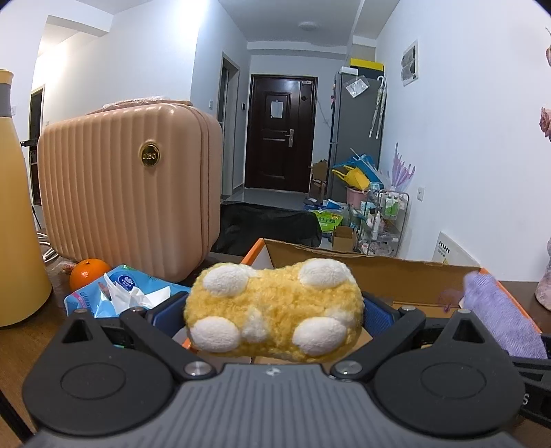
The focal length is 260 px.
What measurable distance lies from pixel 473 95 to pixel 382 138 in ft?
5.732

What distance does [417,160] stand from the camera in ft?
5.215

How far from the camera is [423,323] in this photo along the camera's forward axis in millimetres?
84

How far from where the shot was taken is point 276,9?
2.370 metres

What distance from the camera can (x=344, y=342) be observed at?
0.109 meters

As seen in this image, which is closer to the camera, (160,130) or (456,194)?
(160,130)

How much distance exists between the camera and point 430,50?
117.8 cm

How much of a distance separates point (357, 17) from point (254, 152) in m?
2.908

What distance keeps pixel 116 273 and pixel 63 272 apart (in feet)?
0.582

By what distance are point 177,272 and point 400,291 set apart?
0.296 m

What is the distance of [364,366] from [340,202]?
2796 mm

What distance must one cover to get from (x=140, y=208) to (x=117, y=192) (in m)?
0.041

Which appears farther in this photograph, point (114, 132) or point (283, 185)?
point (283, 185)

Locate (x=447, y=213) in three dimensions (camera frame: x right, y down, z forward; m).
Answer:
(0.923, -0.091, 1.150)

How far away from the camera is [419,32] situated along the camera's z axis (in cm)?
127.5

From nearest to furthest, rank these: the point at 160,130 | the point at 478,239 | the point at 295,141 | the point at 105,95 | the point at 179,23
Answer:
the point at 160,130, the point at 478,239, the point at 179,23, the point at 105,95, the point at 295,141

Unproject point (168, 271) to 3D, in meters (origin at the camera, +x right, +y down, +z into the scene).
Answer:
(-0.135, 0.052, 0.306)

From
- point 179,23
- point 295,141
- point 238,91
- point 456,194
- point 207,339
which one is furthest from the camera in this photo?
point 295,141

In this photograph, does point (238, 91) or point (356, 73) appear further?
point (238, 91)

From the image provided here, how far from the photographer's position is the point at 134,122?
245 millimetres

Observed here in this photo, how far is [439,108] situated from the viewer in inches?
47.60

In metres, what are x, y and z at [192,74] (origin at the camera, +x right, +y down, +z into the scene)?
(-0.814, -1.545, 2.139)

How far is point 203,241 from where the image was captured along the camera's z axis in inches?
13.38
